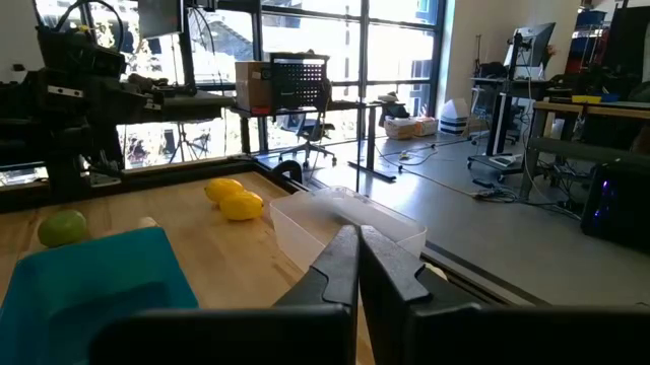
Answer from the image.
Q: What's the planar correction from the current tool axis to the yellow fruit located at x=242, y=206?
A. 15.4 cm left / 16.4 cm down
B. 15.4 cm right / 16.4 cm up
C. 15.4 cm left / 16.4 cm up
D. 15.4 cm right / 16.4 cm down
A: A
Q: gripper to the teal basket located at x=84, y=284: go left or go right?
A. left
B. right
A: A
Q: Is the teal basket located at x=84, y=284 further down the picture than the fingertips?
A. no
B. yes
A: B
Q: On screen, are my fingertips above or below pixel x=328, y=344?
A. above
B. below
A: A
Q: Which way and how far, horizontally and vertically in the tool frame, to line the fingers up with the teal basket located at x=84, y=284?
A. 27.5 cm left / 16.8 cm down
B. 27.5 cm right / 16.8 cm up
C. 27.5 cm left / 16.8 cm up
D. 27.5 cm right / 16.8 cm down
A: A
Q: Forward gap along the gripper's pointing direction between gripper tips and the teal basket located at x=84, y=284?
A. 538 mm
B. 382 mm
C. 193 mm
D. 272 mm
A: C
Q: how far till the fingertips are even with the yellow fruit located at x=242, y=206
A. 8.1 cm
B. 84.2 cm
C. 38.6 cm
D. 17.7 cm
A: C
